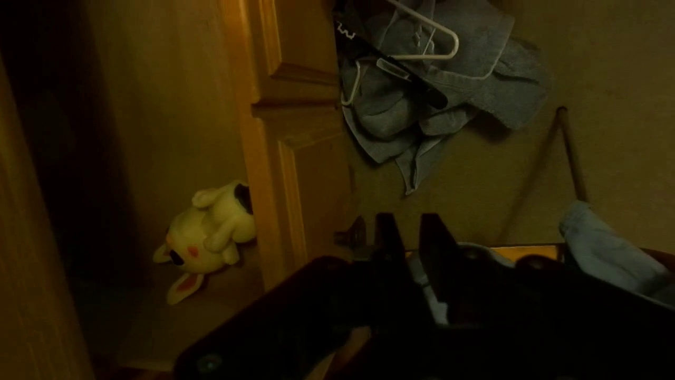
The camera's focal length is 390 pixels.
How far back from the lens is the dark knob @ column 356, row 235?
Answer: Estimated at 26.9cm.
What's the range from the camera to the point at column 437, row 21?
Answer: Roughly 68.3cm.
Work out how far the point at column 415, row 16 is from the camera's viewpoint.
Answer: I'd estimate 66.4cm.
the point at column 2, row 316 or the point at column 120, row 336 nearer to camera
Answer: That's the point at column 2, row 316.
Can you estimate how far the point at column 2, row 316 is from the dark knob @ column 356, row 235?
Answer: It comes to 21.3cm.
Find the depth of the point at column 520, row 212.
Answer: It's about 85.8cm away.
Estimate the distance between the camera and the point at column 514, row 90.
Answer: I'd say 70.3cm.
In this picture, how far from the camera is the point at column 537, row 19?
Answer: It's 76.0cm away.
